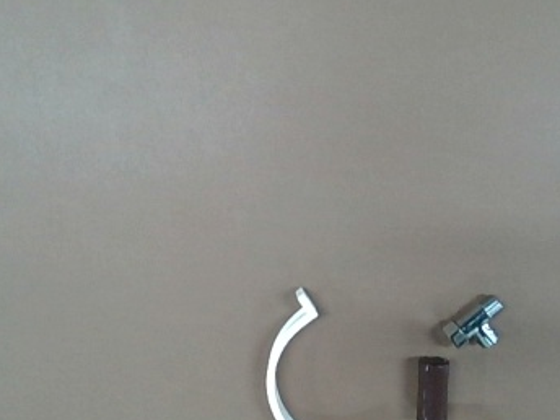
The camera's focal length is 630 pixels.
The spot at (551, 342) is how far from the camera in inches? Number only.
23.5
What distance separates the spot at (339, 258) from the spot at (254, 267) in inches? Number only.
3.2
Estimate how far from the lens the spot at (122, 202) is. Measure in inches. Number only.
23.7
Distance of the spot at (220, 82) relative to the spot at (479, 158) in inches? Number only.
9.9
Estimate the camera's range to the spot at (479, 158). Measure in inches. Number only.
23.0
